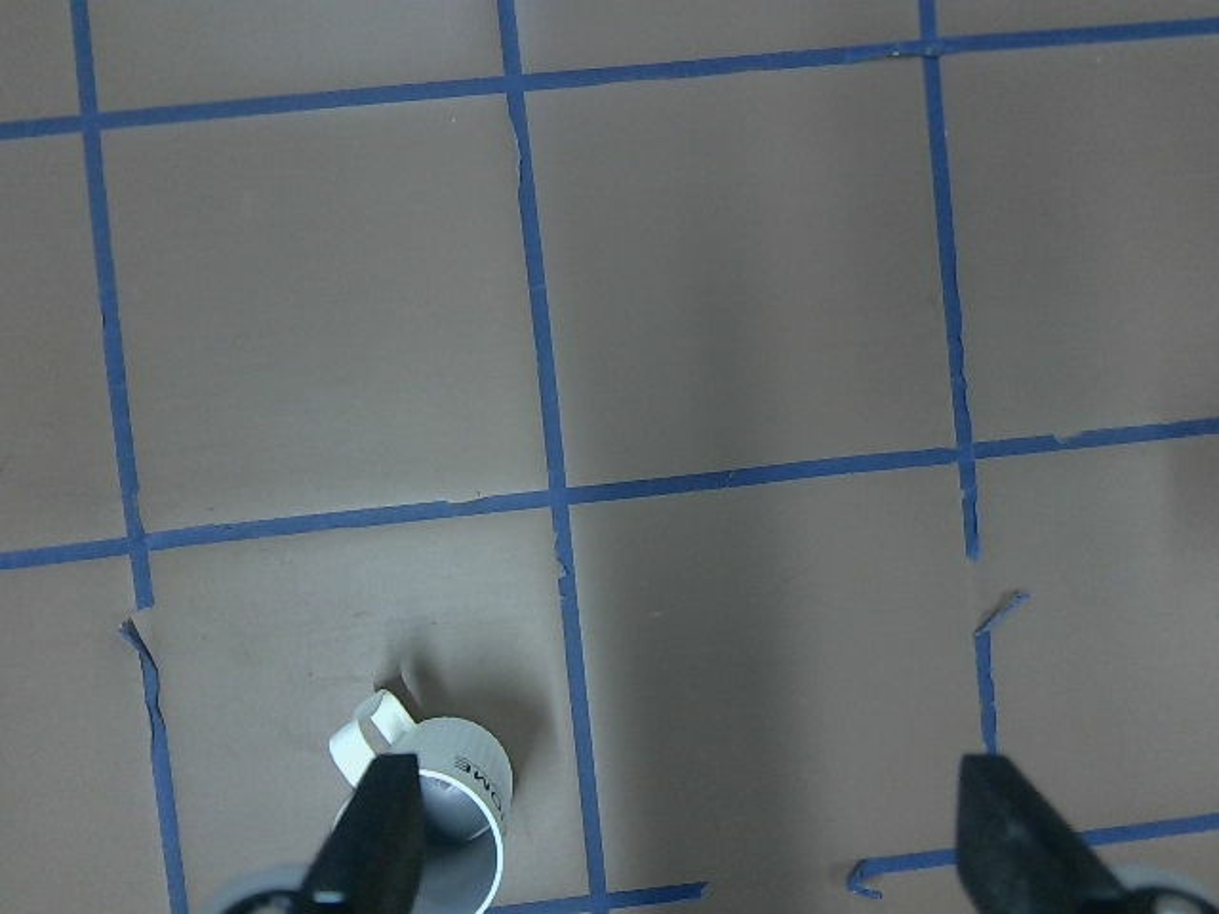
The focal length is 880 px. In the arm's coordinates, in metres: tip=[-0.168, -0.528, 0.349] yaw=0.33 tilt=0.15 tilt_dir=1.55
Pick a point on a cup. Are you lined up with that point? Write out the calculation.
Cup: at (440, 829)
Going straight down, the gripper lands at: (611, 576)
Offset right in the image: about -0.098 m
Offset up in the image: about -0.138 m
Image right, in the arm's axes = (cos(yaw), sin(yaw)) = (cos(0.33), sin(0.33)) = (0.946, 0.324)
Image up, in the arm's axes = (-sin(yaw), cos(yaw)) = (-0.324, 0.946)
Move = offset right * image right + offset up * image up = -0.098 * (0.946, 0.324) + (-0.138) * (-0.324, 0.946) = (-0.048, -0.162) m
Target = tip + move = (-0.168, -0.528) + (-0.048, -0.162) = (-0.216, -0.690) m
Distance to move = sqrt((-0.048)^2 + (-0.162)^2) = 0.169 m
Lined up (within 0.02 m)? 0.169 >= 0.02, so no
